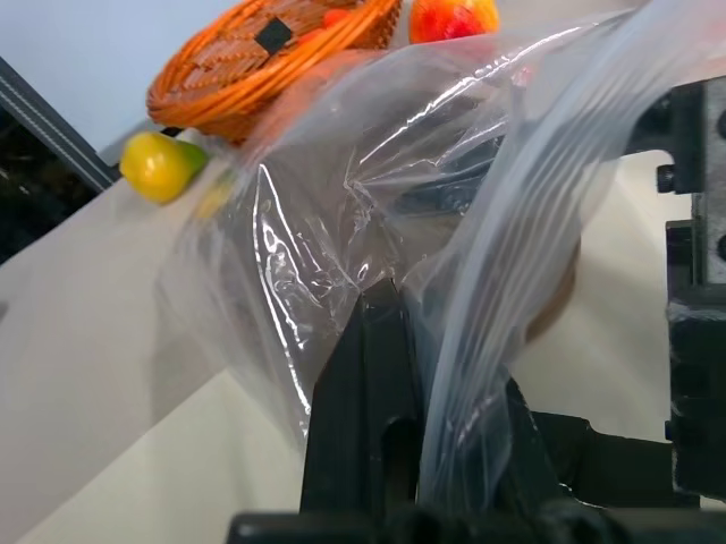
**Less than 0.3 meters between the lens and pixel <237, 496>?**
Yes.

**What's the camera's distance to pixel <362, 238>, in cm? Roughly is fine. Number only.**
12

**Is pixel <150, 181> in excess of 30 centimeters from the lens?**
Yes.

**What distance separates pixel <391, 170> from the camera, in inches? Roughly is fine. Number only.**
5

